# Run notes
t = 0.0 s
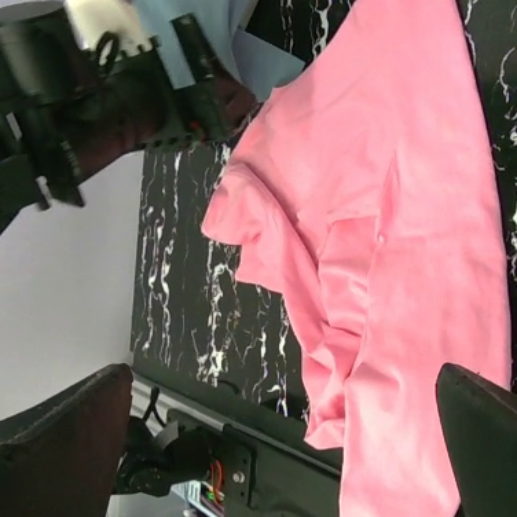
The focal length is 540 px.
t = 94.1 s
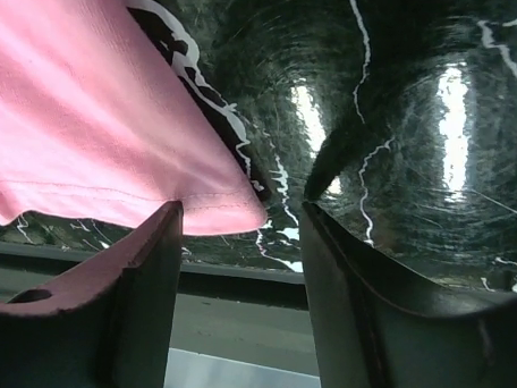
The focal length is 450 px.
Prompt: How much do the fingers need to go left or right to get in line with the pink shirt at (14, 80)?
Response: 6.5cm left

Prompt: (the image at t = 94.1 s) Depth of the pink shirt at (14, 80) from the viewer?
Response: 12.8cm

